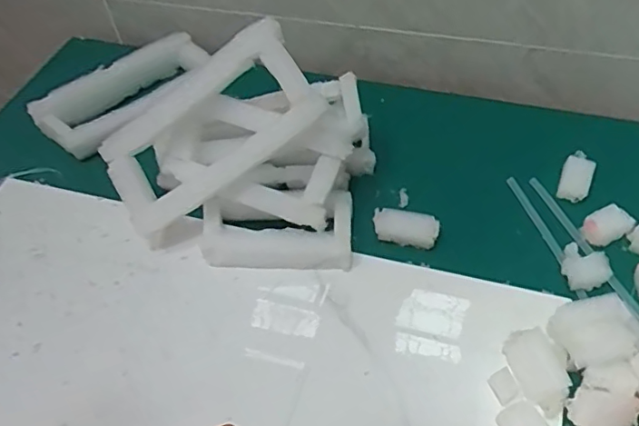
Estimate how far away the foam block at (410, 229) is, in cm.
54.3
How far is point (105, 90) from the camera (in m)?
0.629
